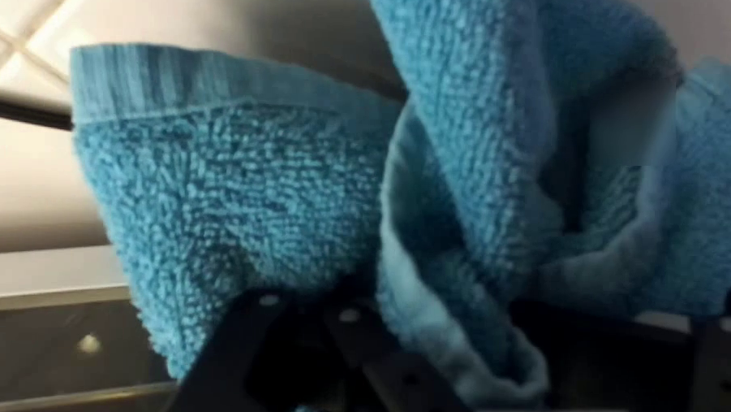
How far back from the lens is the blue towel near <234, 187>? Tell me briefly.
The distance between the lens and the blue towel near <234, 187> is 5.0 inches.
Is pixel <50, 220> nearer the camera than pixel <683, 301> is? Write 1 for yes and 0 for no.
0
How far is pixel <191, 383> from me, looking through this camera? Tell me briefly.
The z-distance from the camera to pixel <191, 383> is 3.8 inches.
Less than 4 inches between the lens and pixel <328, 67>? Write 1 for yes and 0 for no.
0
